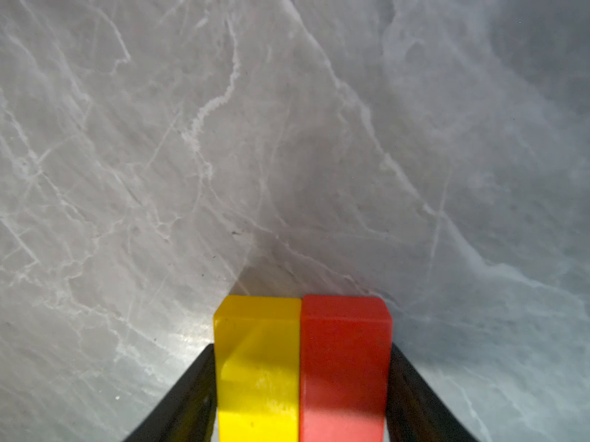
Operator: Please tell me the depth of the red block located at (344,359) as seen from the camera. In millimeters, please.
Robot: 83mm
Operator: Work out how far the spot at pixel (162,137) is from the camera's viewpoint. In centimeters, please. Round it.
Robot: 9cm
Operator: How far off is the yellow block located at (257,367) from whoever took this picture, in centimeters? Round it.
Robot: 9cm
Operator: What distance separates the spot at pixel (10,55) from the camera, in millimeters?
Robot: 92mm
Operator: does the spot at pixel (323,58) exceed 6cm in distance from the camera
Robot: yes
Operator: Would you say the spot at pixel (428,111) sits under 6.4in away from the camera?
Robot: yes
